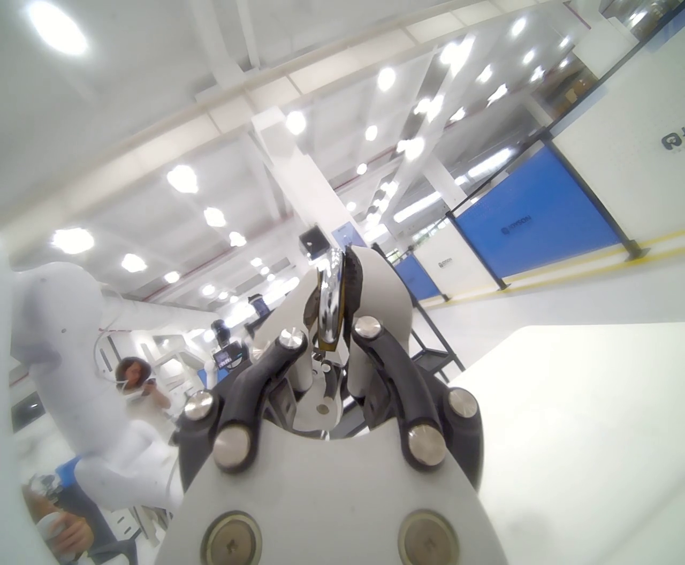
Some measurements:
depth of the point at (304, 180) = 282.4 centimetres
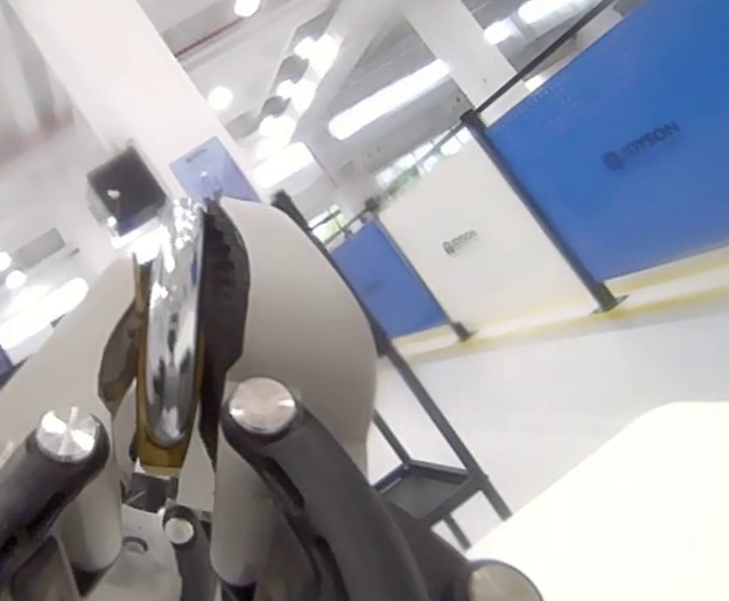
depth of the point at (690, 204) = 271.7 centimetres
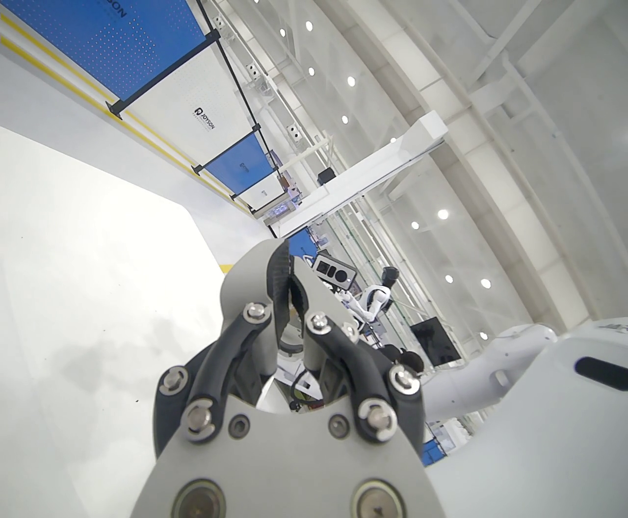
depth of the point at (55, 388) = 21.1 centimetres
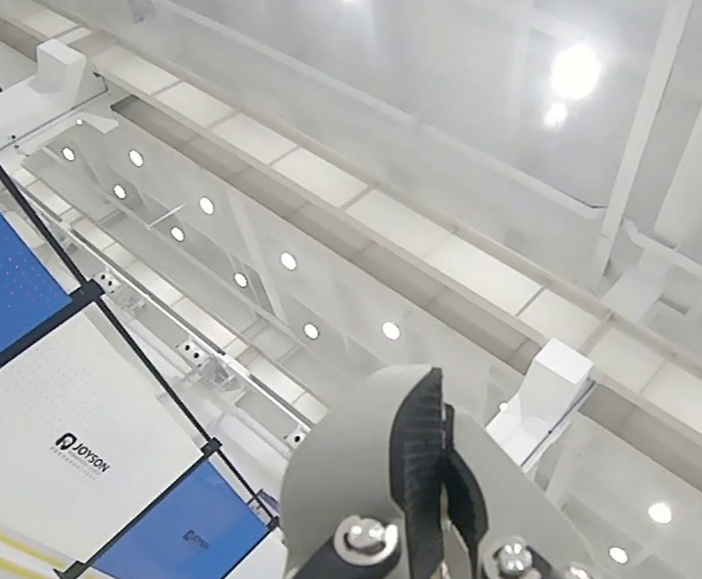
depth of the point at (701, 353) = 408.8 centimetres
